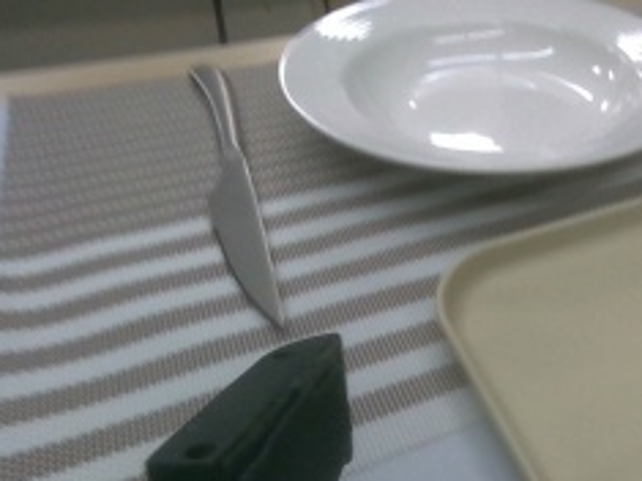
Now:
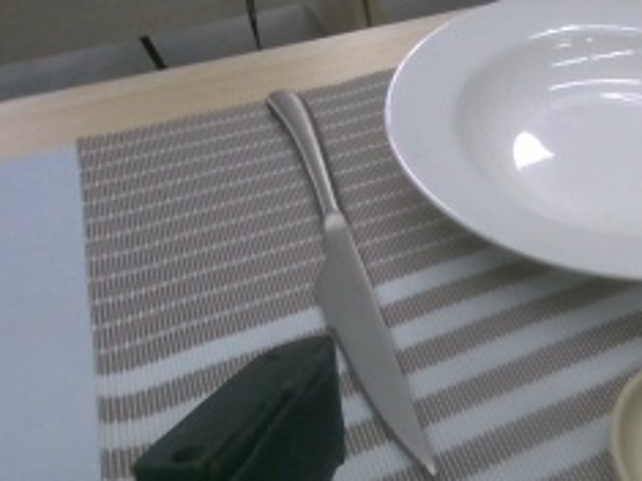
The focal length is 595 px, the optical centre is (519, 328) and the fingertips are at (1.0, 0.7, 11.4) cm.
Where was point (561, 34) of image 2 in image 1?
[443, 22]
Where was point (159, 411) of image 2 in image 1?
[47, 287]
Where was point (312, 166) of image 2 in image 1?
[220, 116]
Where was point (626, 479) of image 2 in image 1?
[452, 334]
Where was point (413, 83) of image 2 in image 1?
[309, 49]
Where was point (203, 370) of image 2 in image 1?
[93, 260]
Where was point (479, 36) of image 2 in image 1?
[371, 23]
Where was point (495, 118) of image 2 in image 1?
[382, 81]
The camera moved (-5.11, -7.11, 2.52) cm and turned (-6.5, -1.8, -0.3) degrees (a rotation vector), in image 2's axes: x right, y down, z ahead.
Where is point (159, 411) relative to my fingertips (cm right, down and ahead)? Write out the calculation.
In image 1: (47, 287)
Lens distortion: small
With the camera's turn undone = (47, 287) rotated by (6.5, 1.8, 0.3) degrees = (71, 218)
Parallax in y = 218 - 411 = -193 px
Pixels from centre = 218 - 328 = -110 px
Depth = (focal length * move down - pixels from centre * move ahead) / parallax = (595 * (-7.11) - (-110) * 2.52) / (-193) = (-4230.45 - (-277.2)) / (-193) = -3953.25 / (-193) = 20.5 cm
Right of the camera = (x - centre x) * depth / focal length = (159 - 519) * 20.5 / 595 = -12.4 cm
Down from the camera = (y - centre y) * depth / focal length = (411 - 328) * 20.5 / 595 = 2.9 cm
Offset = (right, down, depth) - fingertips = (-12.4, 2.9, 20.5) - (1.0, 0.7, 11.4) = (-13.4, 2.2, 9.1) cm
Is that point where the fingertips would close? no
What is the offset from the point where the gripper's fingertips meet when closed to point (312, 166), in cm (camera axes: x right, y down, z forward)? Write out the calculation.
In image 1: (220, 116)
Lens distortion: small
With the camera's turn undone = (220, 116) rotated by (6.5, 1.8, 0.3) degrees = (231, 39)
Parallax in y = 39 - 166 = -127 px
Pixels from centre = 39 - 328 = -289 px
Depth = (focal length * move down - pixels from centre * move ahead) / parallax = (595 * (-7.11) - (-289) * 2.52) / (-127) = (-4230.45 - (-728.28)) / (-127) = -3502.17 / (-127) = 27.6 cm
Right of the camera = (x - centre x) * depth / focal length = (312 - 519) * 27.6 / 595 = -9.6 cm
Down from the camera = (y - centre y) * depth / focal length = (166 - 328) * 27.6 / 595 = -7.5 cm
Offset = (right, down, depth) - fingertips = (-9.6, -7.5, 27.6) - (1.0, 0.7, 11.4) = (-10.6, -8.2, 16.2) cm
Is that point where the fingertips would close? no
